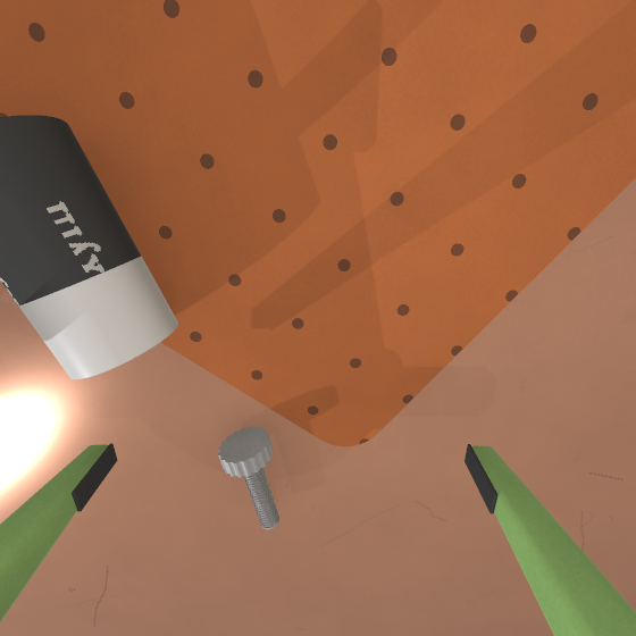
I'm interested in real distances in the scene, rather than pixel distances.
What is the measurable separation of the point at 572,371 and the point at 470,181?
8.2cm

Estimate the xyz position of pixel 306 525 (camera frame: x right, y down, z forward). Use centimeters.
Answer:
(-0.5, 9.4, 16.2)

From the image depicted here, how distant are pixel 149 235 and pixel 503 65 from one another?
0.373 feet

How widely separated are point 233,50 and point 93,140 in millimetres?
48

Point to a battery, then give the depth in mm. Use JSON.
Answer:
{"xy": [72, 252], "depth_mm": 86}

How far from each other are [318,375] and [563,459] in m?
0.109

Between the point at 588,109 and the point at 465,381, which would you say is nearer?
the point at 588,109

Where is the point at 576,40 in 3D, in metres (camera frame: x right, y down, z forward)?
(0.069, -0.074, 0.095)

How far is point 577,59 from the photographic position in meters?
0.096

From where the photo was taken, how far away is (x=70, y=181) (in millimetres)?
87

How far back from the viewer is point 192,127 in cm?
10.3

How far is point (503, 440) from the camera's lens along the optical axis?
14.4cm

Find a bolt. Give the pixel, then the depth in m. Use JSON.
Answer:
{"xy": [247, 460], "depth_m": 0.125}

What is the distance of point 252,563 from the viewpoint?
0.172 m

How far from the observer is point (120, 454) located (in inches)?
5.80

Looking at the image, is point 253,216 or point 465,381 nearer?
point 253,216

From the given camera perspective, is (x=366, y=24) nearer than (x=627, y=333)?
Yes

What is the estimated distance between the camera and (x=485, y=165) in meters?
0.106

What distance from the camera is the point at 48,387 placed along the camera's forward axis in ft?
0.444
